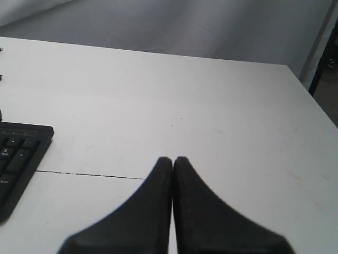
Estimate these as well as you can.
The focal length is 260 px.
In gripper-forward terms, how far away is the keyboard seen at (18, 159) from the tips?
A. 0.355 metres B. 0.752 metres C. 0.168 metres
C
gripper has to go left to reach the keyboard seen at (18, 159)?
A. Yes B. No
A
